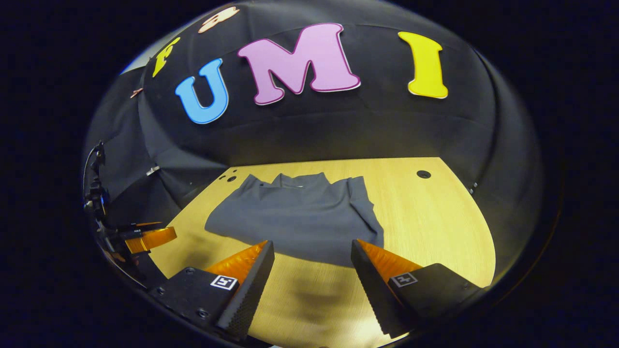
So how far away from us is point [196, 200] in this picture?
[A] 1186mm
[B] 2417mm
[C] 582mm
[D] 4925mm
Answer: [C]
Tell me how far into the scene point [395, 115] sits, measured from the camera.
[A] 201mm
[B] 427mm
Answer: [B]
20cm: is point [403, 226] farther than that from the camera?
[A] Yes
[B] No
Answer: [A]
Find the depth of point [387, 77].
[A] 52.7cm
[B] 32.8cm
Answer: [B]
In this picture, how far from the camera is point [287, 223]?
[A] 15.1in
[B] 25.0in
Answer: [A]
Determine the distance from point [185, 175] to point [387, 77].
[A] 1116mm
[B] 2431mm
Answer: [A]
